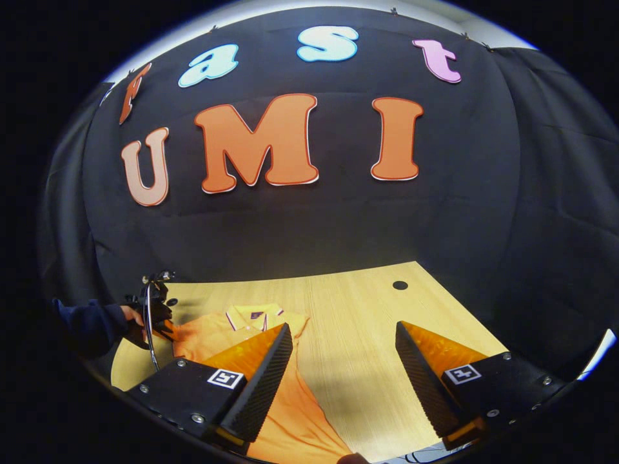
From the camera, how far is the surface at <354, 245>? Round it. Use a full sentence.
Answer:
The camera's distance to the surface at <354, 245> comes out to 0.67 m.
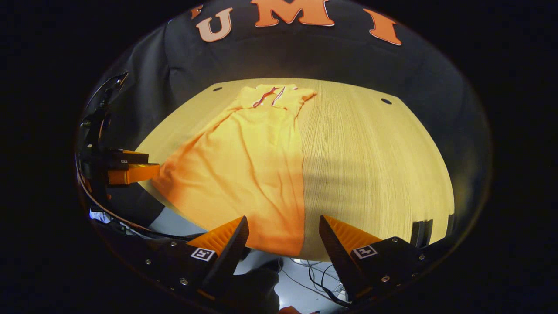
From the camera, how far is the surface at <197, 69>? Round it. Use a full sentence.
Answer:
The camera's distance to the surface at <197, 69> comes out to 0.56 m.
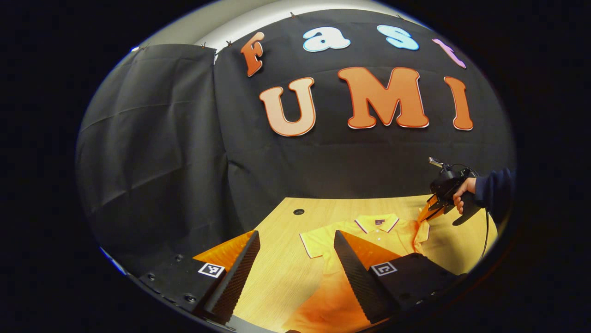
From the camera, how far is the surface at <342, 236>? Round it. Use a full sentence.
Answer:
The camera's distance to the surface at <342, 236> comes out to 0.13 m.
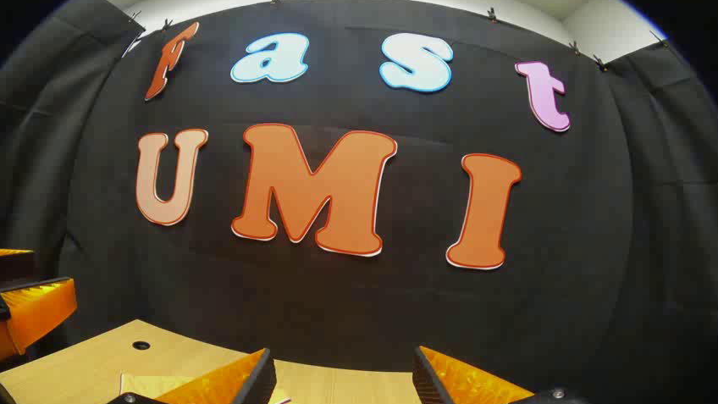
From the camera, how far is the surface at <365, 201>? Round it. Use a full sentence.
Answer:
The camera's distance to the surface at <365, 201> comes out to 0.59 m.
